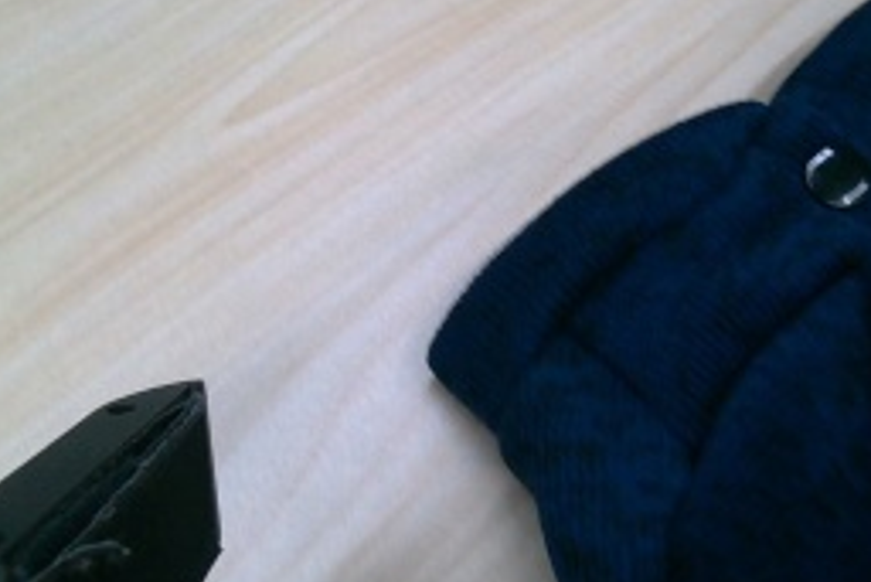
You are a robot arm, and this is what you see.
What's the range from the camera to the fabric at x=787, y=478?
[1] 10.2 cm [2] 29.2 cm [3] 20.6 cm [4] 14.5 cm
[1]
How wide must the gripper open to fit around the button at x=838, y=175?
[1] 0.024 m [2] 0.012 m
[2]
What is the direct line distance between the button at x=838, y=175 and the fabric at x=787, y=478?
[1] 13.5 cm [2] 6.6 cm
[2]
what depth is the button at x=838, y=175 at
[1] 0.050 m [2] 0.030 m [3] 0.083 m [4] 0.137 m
[4]
